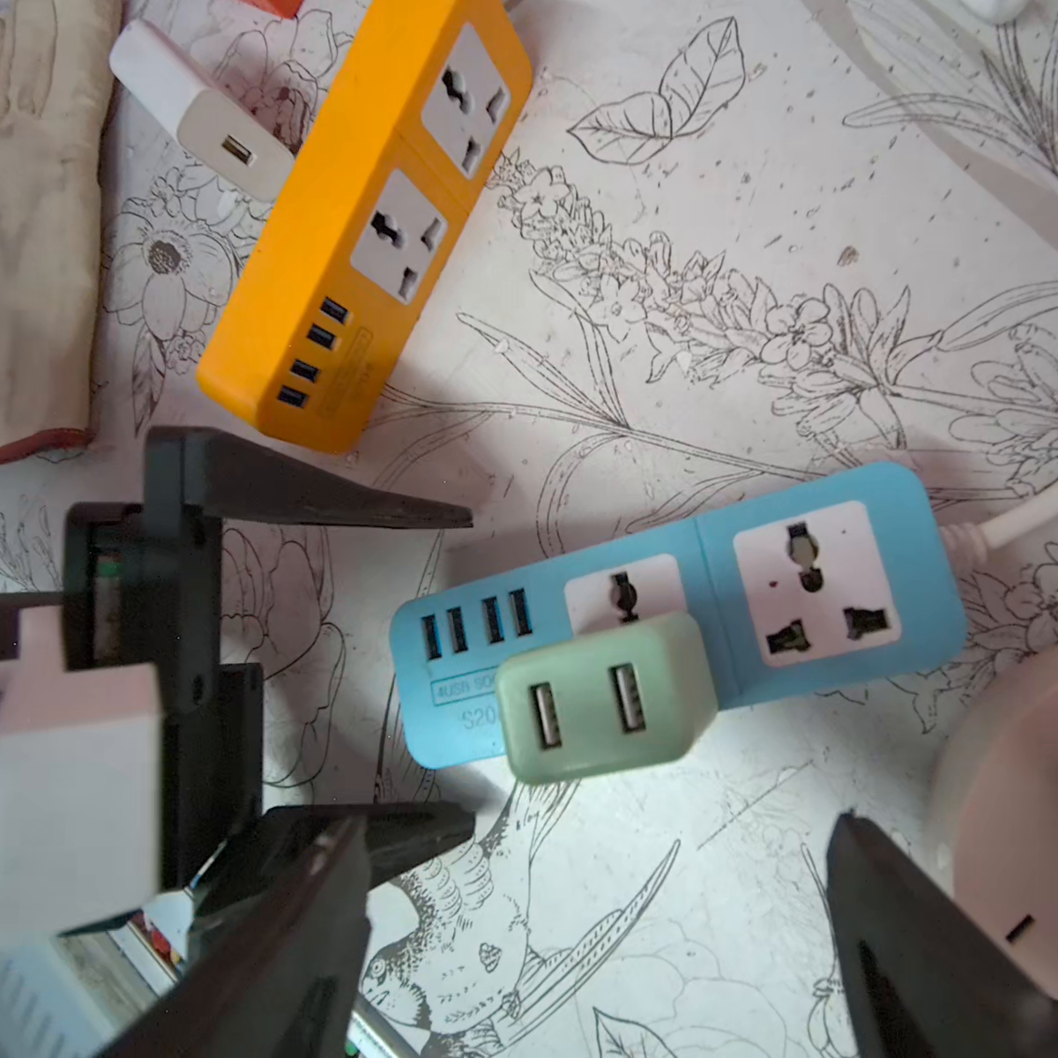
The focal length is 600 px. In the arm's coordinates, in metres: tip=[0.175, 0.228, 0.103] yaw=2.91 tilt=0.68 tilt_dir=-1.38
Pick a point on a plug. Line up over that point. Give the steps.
Plug: pixel (609, 699)
Going straight down, the gripper lands at: (699, 739)
Gap right in the picture ≈ -0.006 m
Gap up in the picture ≈ 0.020 m
Picture right, in the arm's axes = (cos(yaw), sin(yaw)) = (cos(2.91), sin(2.91)) = (-0.973, 0.230)
Picture up, in the arm's axes = (-sin(yaw), cos(yaw)) = (-0.230, -0.973)
Move = gap right × picture right + gap up × picture up = -0.006 × (-0.973, 0.230) + 0.020 × (-0.230, -0.973) = (0.001, -0.021) m
New position = tip + move = (0.175, 0.228) + (0.001, -0.021) = (0.176, 0.207) m
Length of the move = √(0.001² + (-0.021)²) = 0.021 m
Lined up before moving (within 0.02 m)? 0.021 ≥ 0.02, so no
